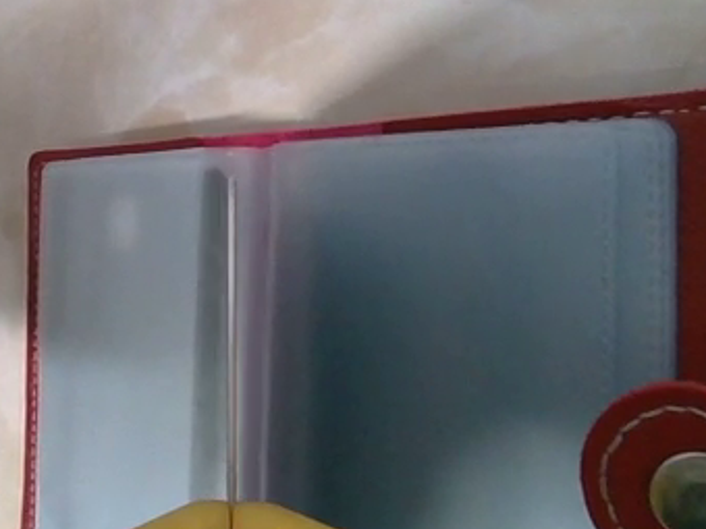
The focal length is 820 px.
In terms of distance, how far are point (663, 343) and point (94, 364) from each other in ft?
0.36

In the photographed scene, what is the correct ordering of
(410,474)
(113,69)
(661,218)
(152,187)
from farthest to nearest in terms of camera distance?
(113,69) > (152,187) > (410,474) > (661,218)

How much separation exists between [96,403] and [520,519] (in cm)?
9.1

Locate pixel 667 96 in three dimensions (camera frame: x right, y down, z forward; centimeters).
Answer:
(4.1, -2.2, 11.4)

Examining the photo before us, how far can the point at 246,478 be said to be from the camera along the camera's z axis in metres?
0.15

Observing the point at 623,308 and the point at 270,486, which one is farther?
the point at 270,486

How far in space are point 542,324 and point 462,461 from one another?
0.02 m

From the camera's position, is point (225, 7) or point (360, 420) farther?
point (225, 7)

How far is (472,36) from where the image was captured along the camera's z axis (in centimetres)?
13.1

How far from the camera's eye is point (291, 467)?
14.4 cm

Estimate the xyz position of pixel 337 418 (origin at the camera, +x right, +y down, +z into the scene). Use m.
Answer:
(-0.003, 0.026, 0.138)

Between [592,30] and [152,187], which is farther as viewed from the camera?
[152,187]

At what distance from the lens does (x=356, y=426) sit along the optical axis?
13.6 cm

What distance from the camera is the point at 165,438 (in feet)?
0.51

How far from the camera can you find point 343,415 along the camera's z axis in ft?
0.45

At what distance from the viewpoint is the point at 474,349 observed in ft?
0.41

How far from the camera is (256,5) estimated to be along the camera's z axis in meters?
0.16

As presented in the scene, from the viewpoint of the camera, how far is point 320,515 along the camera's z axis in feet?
0.46

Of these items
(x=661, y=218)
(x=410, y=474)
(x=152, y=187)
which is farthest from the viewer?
(x=152, y=187)

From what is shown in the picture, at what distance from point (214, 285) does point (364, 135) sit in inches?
1.52

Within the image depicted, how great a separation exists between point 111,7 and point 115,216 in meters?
0.05

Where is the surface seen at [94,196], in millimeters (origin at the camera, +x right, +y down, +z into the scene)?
(-55, -15, 169)
